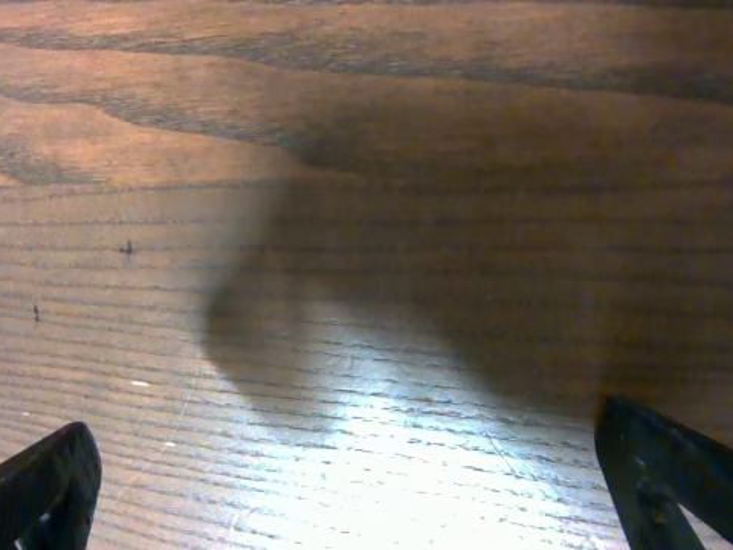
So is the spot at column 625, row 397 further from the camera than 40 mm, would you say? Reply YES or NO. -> YES.
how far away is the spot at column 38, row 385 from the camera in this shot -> 13.6 cm.
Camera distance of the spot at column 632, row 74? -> 9.2 cm.
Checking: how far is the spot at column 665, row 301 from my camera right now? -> 9.6 cm.
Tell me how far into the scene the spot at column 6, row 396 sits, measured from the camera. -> 13.9 cm.
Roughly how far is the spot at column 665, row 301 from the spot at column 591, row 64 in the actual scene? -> 4.6 cm.
